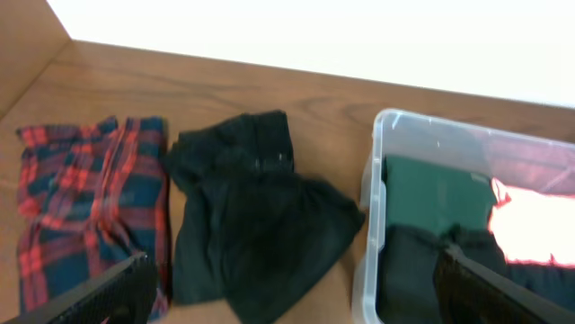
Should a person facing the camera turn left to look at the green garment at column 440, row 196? yes
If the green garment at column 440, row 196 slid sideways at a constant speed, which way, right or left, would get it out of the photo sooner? right
